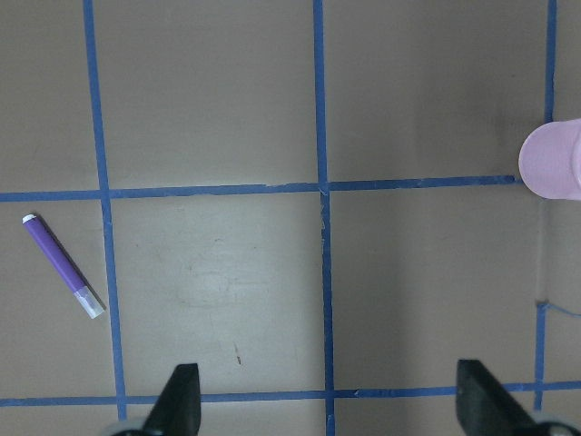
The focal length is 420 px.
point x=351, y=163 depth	458mm
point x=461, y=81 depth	447mm
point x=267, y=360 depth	484mm
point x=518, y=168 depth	457mm
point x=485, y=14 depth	439mm
